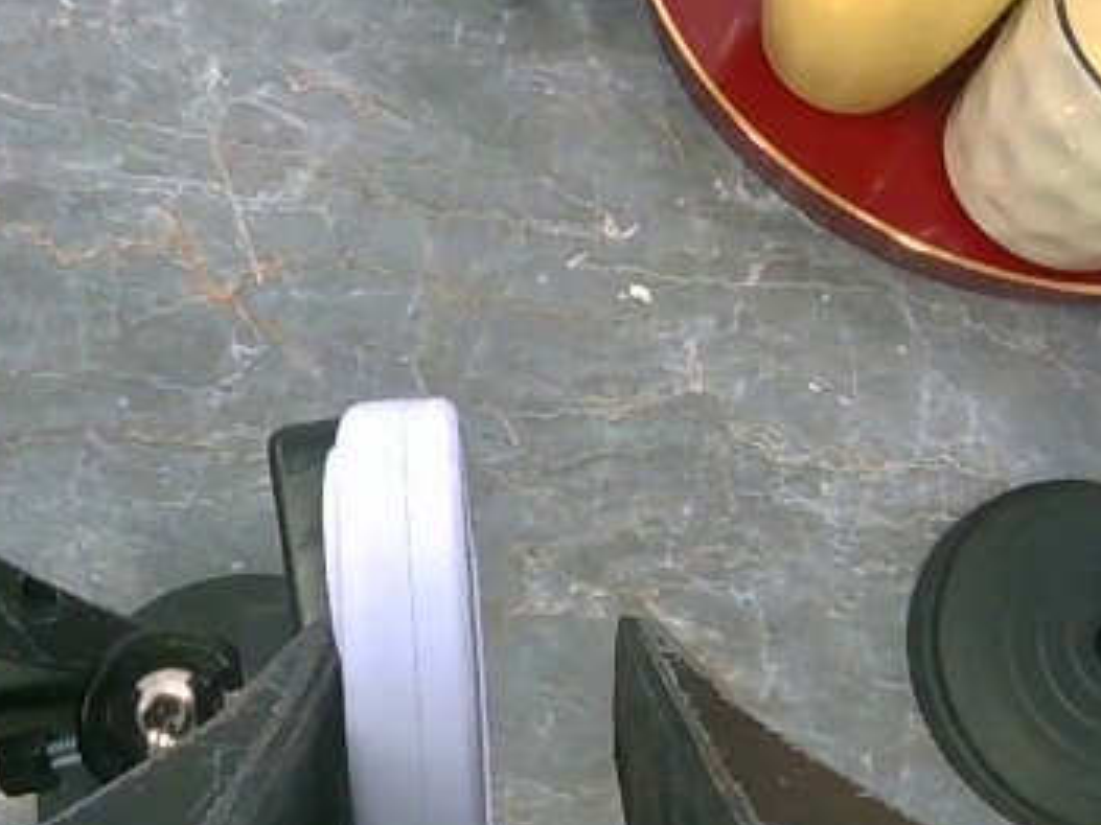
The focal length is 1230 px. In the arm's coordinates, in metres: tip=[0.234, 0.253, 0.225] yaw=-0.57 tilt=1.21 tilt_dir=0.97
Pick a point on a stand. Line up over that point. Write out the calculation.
Stand: pixel (174, 675)
Going straight down, the gripper lands at: (486, 644)
Error right in the picture ≈ -0.050 m
Error up in the picture ≈ 0.010 m (measured parallel to the ground, though from here the point appears below the landing spot)
Picture right, in the arm's axes = (cos(yaw), sin(yaw)) = (cos(-0.57), sin(-0.57)) = (0.842, -0.540)
Picture up, in the arm's axes = (-sin(yaw), cos(yaw)) = (0.540, 0.842)
Move = error right * picture right + error up * picture up = -0.050 * (0.842, -0.540) + 0.010 * (0.540, 0.842) = (-0.037, 0.035) m
Target = tip + move = (0.234, 0.253) + (-0.037, 0.035) = (0.197, 0.288) m
Length of the move = sqrt((-0.037)^2 + 0.035^2) = 0.051 m
Lined up to begin with (within 0.02 m)? 0.051 >= 0.02, so no
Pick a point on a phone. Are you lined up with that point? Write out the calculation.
Phone: pixel (409, 817)
Going straight down, the gripper lands at: (486, 644)
Error right in the picture ≈ -0.008 m
Error up in the picture ≈ -0.022 m
Picture right, in the arm's axes = (cos(yaw), sin(yaw)) = (cos(-0.57), sin(-0.57)) = (0.842, -0.540)
Picture up, in the arm's axes = (-sin(yaw), cos(yaw)) = (0.540, 0.842)
Move = error right * picture right + error up * picture up = -0.008 * (0.842, -0.540) + (-0.022) * (0.540, 0.842) = (-0.019, -0.014) m
Target = tip + move = (0.234, 0.253) + (-0.019, -0.014) = (0.215, 0.239) m
Length of the move = sqrt((-0.019)^2 + (-0.014)^2) = 0.024 m
Lined up (within 0.02 m)? 0.024 >= 0.02, so no
